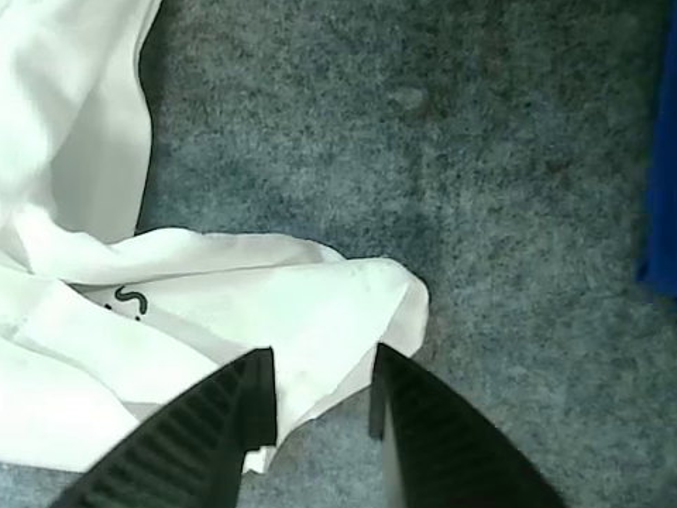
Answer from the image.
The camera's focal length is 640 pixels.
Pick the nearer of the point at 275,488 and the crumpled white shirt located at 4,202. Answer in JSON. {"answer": "crumpled white shirt located at 4,202"}
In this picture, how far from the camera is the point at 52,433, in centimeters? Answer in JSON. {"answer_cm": 17}
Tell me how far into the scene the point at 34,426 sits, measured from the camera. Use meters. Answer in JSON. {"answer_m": 0.16}
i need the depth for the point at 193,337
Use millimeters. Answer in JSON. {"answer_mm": 195}
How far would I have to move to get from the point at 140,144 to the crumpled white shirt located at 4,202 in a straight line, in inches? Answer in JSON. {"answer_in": 2}
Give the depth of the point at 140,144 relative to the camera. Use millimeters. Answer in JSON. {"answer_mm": 196}
